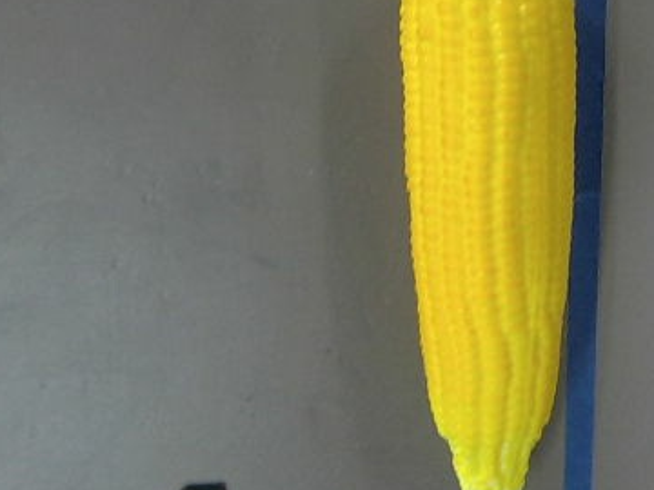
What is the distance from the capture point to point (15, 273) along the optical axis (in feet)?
0.960

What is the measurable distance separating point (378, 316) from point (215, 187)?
0.228 feet

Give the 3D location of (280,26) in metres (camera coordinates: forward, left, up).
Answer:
(0.268, 0.015, 0.070)

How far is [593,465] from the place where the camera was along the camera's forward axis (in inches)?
11.58

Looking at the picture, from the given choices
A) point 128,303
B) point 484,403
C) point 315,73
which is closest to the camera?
point 484,403

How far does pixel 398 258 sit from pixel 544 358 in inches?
2.37

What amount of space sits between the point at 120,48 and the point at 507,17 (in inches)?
4.92

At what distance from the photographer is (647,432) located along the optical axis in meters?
0.290

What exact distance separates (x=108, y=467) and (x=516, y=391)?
14.7 centimetres

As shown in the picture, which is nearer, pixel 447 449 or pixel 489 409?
pixel 489 409

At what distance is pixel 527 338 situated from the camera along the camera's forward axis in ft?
0.801

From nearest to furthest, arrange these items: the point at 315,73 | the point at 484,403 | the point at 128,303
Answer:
the point at 484,403
the point at 315,73
the point at 128,303

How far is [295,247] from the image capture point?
0.932 ft

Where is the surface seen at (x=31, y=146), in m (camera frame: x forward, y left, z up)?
(0.282, 0.095, 0.032)

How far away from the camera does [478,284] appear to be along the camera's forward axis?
0.238m

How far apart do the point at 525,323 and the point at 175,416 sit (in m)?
0.128

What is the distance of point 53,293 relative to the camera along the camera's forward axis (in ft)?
0.962

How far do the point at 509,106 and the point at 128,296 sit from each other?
144 millimetres

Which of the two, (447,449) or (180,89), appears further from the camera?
(447,449)

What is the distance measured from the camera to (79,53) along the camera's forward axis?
27.4cm

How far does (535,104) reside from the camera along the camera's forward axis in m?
0.227

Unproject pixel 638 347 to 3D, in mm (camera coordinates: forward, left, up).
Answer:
(284, -107, -36)

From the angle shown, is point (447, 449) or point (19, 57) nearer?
point (19, 57)
